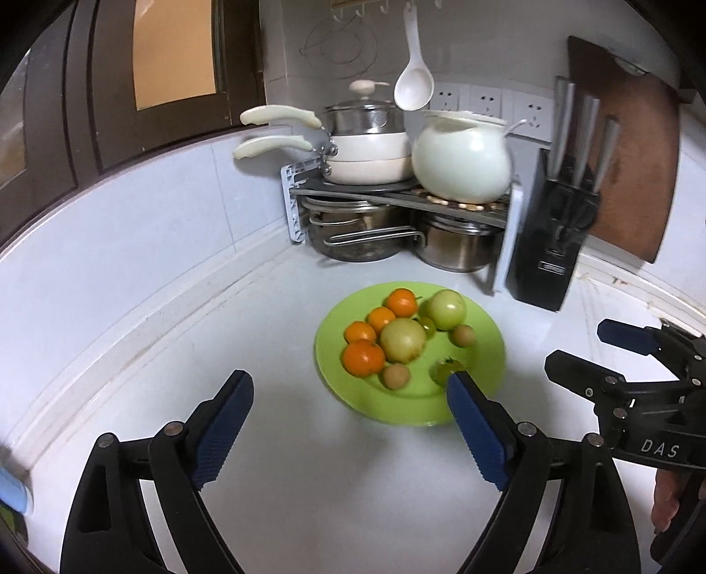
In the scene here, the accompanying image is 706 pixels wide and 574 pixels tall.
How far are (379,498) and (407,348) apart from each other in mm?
149

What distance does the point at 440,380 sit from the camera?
258 mm

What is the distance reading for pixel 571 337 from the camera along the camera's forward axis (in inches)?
11.68

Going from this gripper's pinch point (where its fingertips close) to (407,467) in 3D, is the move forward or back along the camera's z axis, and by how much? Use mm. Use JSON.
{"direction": "forward", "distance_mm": 73}

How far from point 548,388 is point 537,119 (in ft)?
1.497

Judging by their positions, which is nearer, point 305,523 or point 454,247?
point 305,523

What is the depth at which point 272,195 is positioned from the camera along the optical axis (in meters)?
0.481

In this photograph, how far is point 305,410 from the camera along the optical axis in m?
0.258

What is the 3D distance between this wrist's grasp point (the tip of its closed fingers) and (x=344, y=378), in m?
0.147

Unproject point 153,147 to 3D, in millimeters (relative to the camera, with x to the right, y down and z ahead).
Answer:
(-314, -243, 297)

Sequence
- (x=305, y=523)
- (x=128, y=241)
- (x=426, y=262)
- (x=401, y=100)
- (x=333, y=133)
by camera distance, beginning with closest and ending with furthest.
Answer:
(x=305, y=523) → (x=128, y=241) → (x=401, y=100) → (x=333, y=133) → (x=426, y=262)

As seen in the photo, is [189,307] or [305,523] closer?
[305,523]

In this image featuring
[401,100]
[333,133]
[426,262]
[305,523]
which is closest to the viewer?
[305,523]

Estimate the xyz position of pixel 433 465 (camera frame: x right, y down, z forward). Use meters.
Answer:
(0.075, 0.148, 0.202)

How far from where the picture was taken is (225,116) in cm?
38.5

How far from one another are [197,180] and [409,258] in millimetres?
387

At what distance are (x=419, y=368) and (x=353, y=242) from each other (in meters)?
0.208

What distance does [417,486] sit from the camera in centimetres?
18.8

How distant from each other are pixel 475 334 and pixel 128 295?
0.477m

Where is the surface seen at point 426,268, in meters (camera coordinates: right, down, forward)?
(0.132, -0.054, 0.456)

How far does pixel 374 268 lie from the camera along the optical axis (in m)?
0.464

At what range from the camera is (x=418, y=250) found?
1.538 feet

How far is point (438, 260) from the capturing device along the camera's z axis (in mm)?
440

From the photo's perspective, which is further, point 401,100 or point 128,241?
point 401,100

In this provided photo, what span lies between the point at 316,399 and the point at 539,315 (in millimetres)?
342

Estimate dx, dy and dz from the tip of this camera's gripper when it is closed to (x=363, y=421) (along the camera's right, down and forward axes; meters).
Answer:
(0.014, 0.084, 0.115)

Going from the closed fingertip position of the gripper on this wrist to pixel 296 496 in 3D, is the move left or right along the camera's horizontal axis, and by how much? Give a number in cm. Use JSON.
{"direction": "left", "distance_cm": 4.6}
